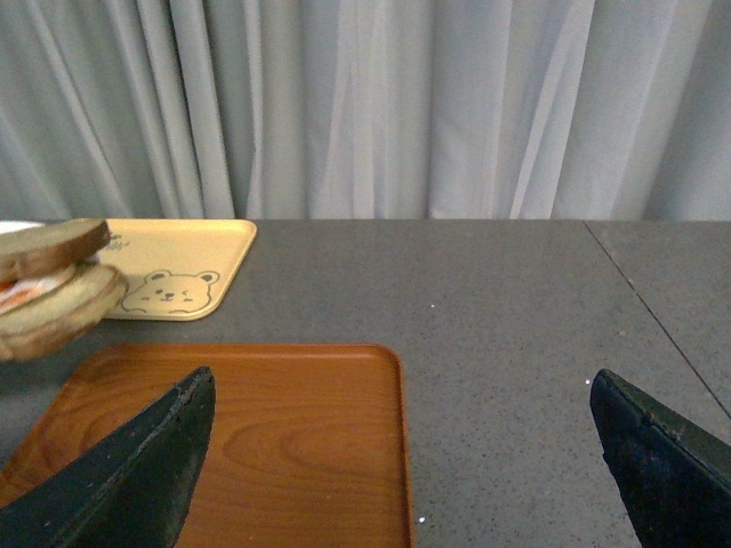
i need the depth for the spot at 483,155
It's roughly 617mm from the lens.
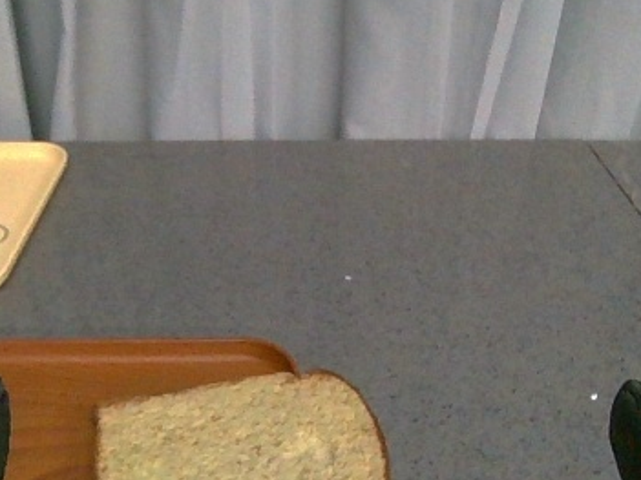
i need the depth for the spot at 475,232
It's roughly 582mm from the lens.
